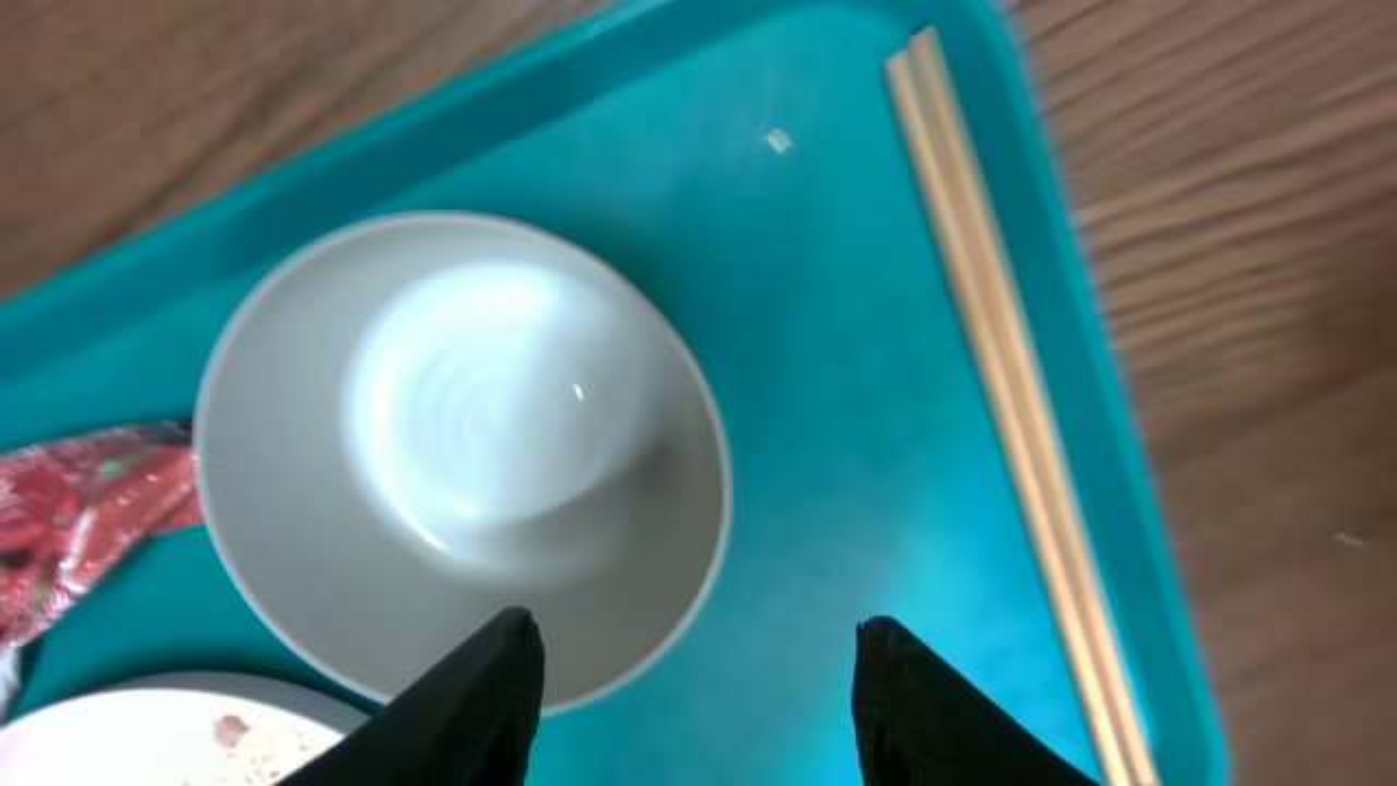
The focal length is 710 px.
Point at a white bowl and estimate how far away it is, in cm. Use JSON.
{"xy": [463, 444], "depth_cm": 20.4}
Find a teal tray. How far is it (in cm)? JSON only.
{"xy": [682, 134], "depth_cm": 18.3}
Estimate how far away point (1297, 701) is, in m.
0.23
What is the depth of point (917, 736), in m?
0.07
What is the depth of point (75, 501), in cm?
19.0
